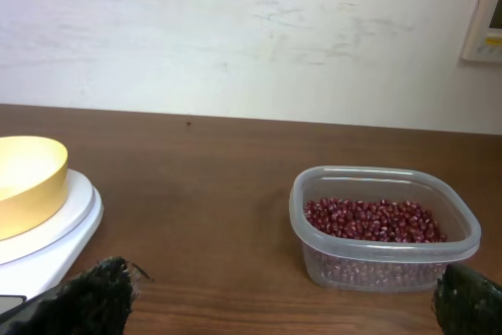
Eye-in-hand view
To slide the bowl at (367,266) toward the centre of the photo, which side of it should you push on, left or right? right
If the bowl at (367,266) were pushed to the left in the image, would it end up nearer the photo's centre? yes
